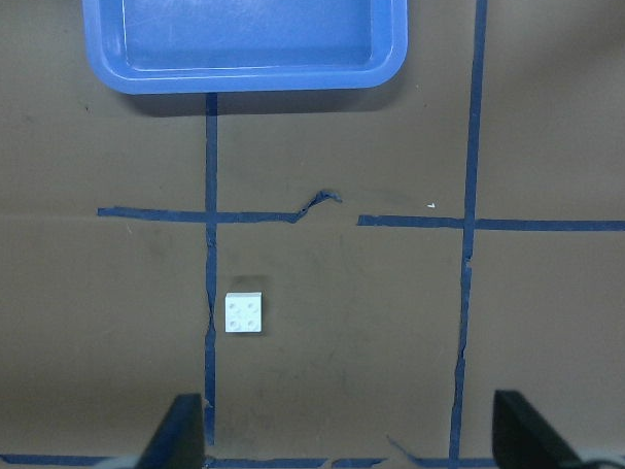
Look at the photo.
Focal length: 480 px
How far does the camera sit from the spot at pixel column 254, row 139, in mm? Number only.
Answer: 431
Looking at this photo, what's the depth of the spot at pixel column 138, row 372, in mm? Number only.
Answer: 448
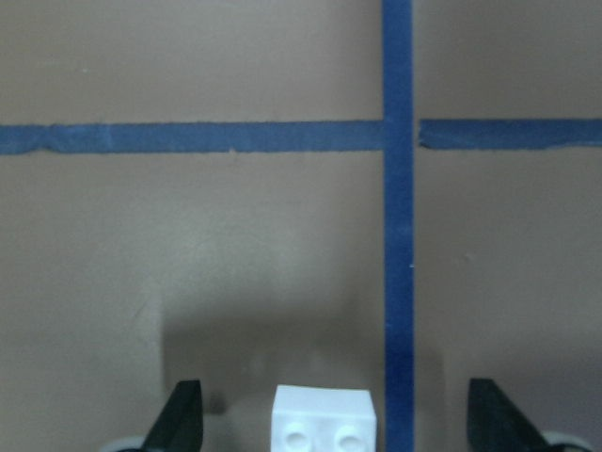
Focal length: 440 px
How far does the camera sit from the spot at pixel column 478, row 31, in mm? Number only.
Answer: 153
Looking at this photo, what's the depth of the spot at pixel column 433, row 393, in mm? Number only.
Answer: 160
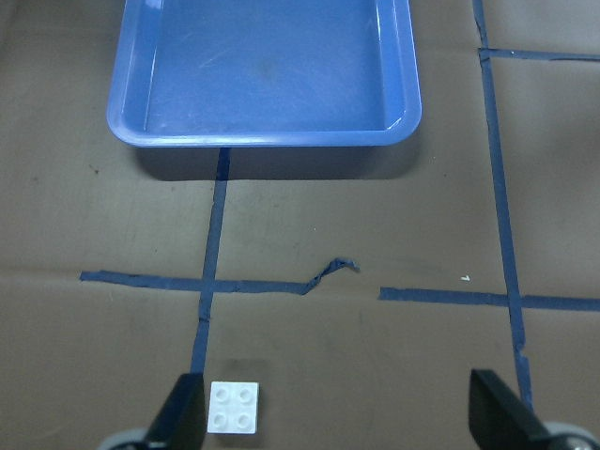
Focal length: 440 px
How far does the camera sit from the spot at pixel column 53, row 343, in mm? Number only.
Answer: 328
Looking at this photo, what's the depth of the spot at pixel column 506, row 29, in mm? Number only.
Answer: 432
